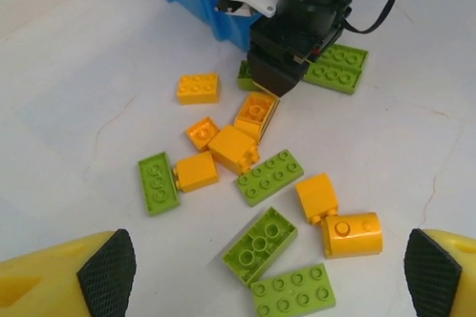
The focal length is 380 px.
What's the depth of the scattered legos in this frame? 37.5 centimeters
